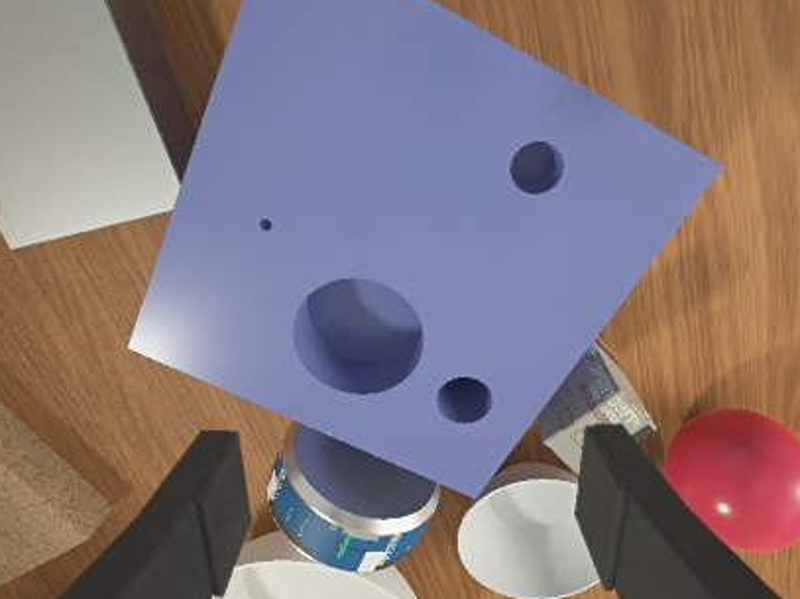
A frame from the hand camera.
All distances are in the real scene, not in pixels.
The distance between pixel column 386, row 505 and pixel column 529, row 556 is 13.6 cm.
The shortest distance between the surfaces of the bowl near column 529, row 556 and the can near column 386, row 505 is 2.3 cm.
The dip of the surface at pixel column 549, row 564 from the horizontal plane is 60 deg.
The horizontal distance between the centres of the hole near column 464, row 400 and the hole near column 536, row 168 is 9.8 cm.
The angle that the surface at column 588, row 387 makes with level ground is 90 deg.
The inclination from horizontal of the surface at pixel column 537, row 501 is 0 deg.
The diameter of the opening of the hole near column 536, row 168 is 1.8 cm.
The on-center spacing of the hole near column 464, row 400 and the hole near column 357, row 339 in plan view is 5.1 cm.
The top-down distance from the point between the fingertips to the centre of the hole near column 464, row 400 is 5.1 cm.
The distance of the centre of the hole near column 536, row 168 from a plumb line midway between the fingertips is 6.0 cm.
